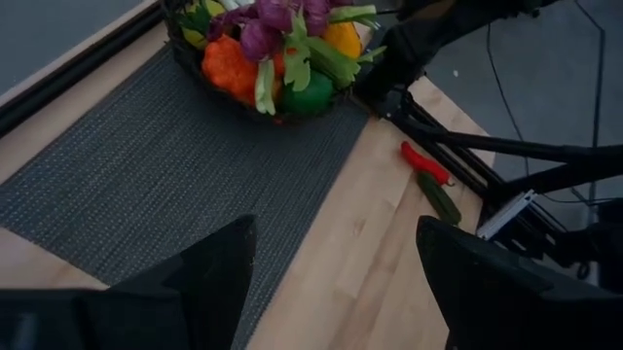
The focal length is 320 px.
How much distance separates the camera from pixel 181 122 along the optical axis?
0.475 metres

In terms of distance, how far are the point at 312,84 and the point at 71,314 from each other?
0.459 meters

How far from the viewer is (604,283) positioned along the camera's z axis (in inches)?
85.56

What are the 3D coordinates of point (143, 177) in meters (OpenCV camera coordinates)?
(-0.234, -0.001, 0.431)

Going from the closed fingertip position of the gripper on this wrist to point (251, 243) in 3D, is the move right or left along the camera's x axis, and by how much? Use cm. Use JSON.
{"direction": "left", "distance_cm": 3.0}

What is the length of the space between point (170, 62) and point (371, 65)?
36.4 cm

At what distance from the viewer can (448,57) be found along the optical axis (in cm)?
229.2

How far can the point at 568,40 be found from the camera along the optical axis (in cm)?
325.9

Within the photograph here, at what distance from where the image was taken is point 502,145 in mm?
583

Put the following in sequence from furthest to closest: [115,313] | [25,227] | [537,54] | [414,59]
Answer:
[537,54] → [414,59] → [25,227] → [115,313]

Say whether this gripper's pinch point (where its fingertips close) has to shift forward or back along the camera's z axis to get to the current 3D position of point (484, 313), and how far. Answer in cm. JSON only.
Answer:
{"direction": "back", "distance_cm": 3.6}

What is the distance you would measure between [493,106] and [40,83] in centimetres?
262.2

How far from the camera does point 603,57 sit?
11.411ft

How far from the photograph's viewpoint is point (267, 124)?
0.536 m

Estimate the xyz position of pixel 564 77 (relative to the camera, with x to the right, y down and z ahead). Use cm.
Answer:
(237.4, -95.6, 295.4)

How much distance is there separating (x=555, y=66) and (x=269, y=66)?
360.2 cm

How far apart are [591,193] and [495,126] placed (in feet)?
4.028

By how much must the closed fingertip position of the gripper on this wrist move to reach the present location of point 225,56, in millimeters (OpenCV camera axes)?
(-121, -171, 284)

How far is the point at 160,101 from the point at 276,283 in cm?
32.3

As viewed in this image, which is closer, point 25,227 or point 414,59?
point 25,227

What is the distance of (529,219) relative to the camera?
0.744 meters

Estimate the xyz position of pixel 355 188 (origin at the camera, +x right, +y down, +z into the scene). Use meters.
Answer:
(0.077, 0.019, 0.576)

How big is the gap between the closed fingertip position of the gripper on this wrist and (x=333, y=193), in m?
0.443

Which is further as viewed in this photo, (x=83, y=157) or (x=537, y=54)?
(x=537, y=54)

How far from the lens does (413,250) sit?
59.0 centimetres

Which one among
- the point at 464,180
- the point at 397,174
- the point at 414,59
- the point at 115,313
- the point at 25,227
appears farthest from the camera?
the point at 464,180

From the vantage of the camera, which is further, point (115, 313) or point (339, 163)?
point (339, 163)
